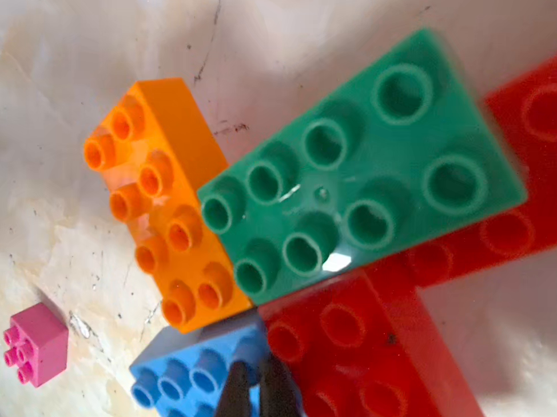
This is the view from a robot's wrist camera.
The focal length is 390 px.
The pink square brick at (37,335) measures 0.041m across.
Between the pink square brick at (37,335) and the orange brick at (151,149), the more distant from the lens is the pink square brick.
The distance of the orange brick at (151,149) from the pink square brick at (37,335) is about 0.185m.
